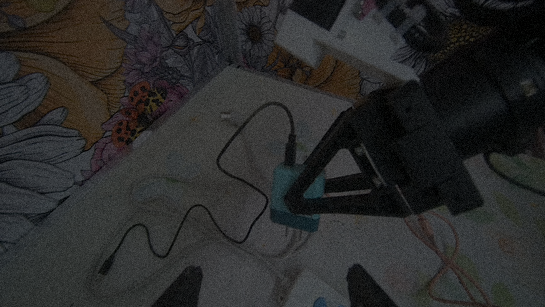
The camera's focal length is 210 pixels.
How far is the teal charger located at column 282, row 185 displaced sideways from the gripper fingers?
Right 0.8 centimetres
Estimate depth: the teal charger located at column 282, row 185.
16.8 centimetres
